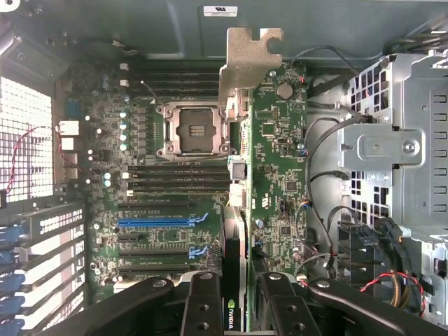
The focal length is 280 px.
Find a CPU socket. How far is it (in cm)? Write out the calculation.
Position in the image: (194, 129)
Endpoints: (164, 131), (228, 130)
Size in pixels = √((228 - 164)² + (131 - 130)²) = 64 px
Real size ≈ 8.2 cm
Depth = focal length × real size / size in pixels = 280 × 8.2 / 64 = 35.9 cm
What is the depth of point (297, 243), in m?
0.361
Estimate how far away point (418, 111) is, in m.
0.282
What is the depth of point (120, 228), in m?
0.353
